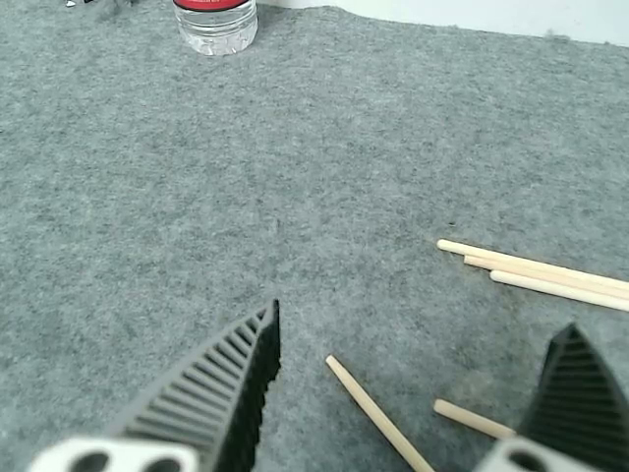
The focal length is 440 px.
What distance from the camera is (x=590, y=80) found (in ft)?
0.936

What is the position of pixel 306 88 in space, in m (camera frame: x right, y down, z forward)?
(-0.004, -0.092, 0.284)

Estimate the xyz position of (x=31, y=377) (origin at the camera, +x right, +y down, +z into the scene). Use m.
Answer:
(-0.113, 0.058, 0.181)

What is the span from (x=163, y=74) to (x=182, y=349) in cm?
19.2

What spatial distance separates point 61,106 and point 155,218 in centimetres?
11.5

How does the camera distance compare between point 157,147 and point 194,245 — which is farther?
point 157,147

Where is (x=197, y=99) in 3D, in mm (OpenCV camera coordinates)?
(-71, -83, 278)

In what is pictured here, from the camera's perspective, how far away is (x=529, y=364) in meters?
0.181

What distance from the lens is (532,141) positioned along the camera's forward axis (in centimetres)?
25.4

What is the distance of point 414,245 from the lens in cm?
21.3

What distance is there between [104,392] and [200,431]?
12.0cm

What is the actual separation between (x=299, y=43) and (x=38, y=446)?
27.3 cm

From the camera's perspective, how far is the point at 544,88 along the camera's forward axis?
0.923 feet

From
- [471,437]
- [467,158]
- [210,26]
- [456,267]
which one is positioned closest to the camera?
[471,437]

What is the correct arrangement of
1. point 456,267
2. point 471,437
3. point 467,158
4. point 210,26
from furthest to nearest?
point 210,26, point 467,158, point 456,267, point 471,437

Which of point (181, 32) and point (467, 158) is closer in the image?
point (467, 158)

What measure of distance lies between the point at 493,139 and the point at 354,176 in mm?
87

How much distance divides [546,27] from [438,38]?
0.087 meters

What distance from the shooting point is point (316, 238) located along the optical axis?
0.706 ft

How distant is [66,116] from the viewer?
0.269 m

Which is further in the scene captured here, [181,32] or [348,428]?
[181,32]

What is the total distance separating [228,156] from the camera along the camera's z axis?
247 mm

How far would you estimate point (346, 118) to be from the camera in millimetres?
266
